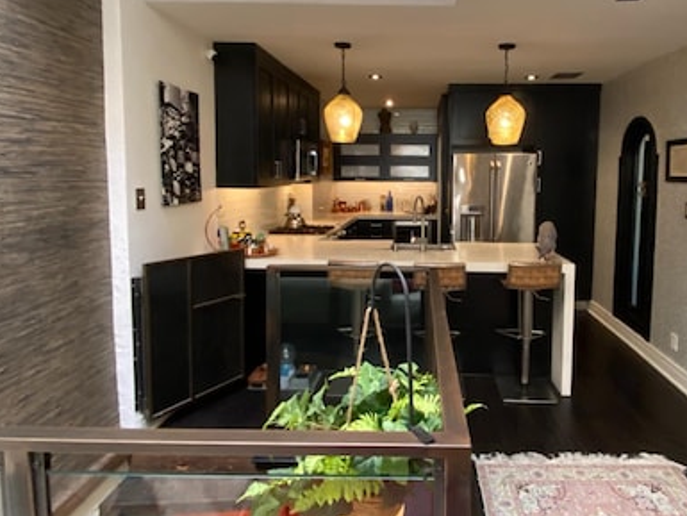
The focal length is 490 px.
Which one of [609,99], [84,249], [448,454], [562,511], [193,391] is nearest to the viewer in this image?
[448,454]

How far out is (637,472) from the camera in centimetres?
242

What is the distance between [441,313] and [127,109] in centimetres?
213

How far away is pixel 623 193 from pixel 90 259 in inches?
174

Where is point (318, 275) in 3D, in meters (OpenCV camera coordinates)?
(-0.14, 0.10, 3.32)

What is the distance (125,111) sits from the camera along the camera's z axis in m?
2.76

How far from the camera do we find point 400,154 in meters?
6.89

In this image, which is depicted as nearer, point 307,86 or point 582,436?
point 582,436

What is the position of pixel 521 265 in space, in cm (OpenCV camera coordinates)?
(117, 4, 304)

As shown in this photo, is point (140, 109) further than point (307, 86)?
No

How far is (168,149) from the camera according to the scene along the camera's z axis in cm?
321

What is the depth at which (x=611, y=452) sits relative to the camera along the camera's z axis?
2608 mm

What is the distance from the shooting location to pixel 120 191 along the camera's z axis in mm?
2813

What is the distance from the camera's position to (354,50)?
388 cm

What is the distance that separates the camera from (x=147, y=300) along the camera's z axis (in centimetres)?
297

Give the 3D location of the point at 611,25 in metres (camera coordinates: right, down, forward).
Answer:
(1.76, -1.53, 2.83)

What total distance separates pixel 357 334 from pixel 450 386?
227cm

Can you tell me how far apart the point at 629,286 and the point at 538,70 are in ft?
7.43

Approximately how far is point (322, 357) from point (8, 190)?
2.14 m

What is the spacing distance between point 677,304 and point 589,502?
194cm

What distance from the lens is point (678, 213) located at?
3.35 metres

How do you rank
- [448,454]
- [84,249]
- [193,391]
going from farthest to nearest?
[193,391], [84,249], [448,454]

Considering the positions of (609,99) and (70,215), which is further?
(609,99)
